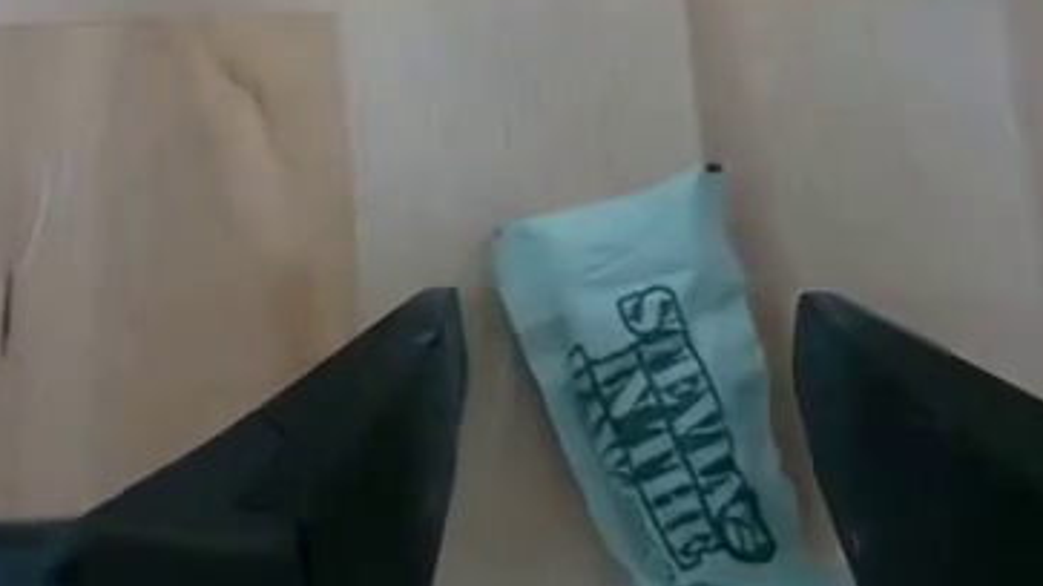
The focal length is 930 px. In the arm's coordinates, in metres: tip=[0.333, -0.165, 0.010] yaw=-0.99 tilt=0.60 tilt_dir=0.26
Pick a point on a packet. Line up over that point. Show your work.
Packet: pixel (653, 435)
Spot straight below the gripper: (631, 331)
Offset right in the image ≈ 0.000 m
Offset up in the image ≈ -0.011 m
Image right, in the arm's axes = (cos(yaw), sin(yaw)) = (cos(-0.99), sin(-0.99)) = (0.549, -0.836)
Image up, in the arm's axes = (-sin(yaw), cos(yaw)) = (0.836, 0.549)
Move = offset right * image right + offset up * image up = 0.000 * (0.549, -0.836) + (-0.011) * (0.836, 0.549) = (-0.009, -0.006) m
New position = tip + move = (0.333, -0.165) + (-0.009, -0.006) = (0.324, -0.171) m
Length of the move = sqrt((-0.009)^2 + (-0.006)^2) = 0.011 m
Lined up before the move (within 0.02 m)? 0.011 < 0.02, so yes
